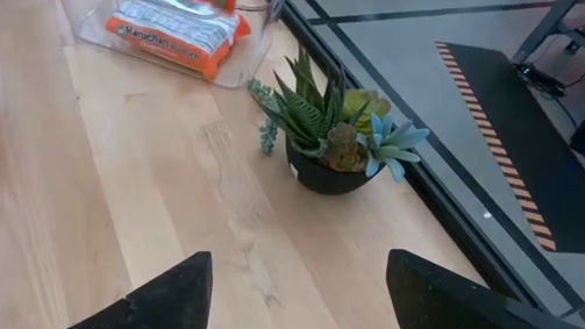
lateral and vertical TCP move to the orange packet @ (188, 40) (centimeters):
left 9.5, up 7.7
jaw tips to the orange packet @ (188, 40) forward along the gripper's pointing direction (centimeters):
36.7
